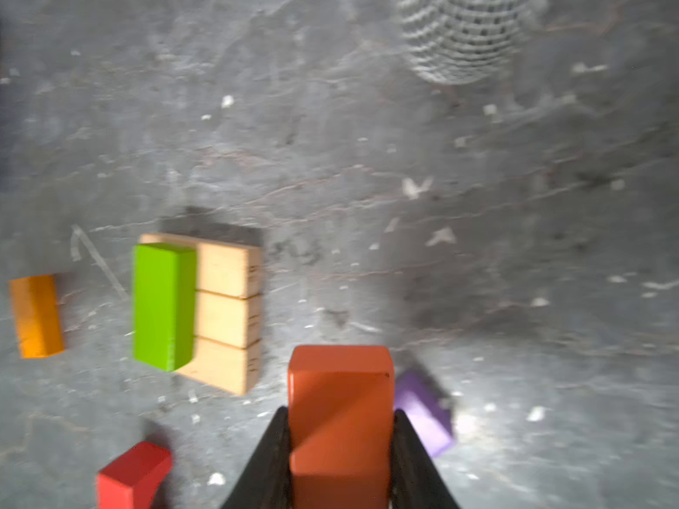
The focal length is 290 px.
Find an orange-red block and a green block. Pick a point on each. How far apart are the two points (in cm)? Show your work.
Orange-red block: at (342, 386), depth ≈ 7.9 cm
Green block: at (166, 263), depth ≈ 14.6 cm
Difference in the image plane ≈ 9.3 cm
Depth difference = 14.6 - 7.9 = 6.7 cm
Straight-line distance = √(difference in the image plane² + depth difference²) = √(9.3² + 6.7²) = 11.5 cm
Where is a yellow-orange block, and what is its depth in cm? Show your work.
Pixel: (33, 290)
Opposite edges: (30, 277), (42, 357)
Size in pixels = √((42 - 30)² + (357 - 277)²) = 81 px
True size ≈ 5.8 cm
Distance from the camera = focal length × true size / size in pixels = 290 × 5.8 / 81 = 20.8 cm
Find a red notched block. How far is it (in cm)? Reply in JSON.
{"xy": [129, 479], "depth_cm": 17.7}
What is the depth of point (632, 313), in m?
0.11
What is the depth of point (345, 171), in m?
0.14
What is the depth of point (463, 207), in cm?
12.6
